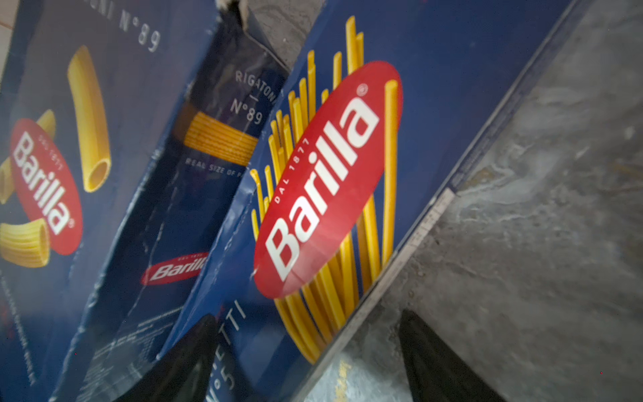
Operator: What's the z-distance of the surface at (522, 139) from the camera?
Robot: 8.3 cm
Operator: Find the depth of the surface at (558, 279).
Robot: 7.8 cm
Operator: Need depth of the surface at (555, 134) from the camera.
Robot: 7.9 cm
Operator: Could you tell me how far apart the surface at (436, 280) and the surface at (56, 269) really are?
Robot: 15.8 cm
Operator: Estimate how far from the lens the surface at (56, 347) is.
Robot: 8.7 cm
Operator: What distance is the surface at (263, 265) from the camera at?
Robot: 8.4 cm
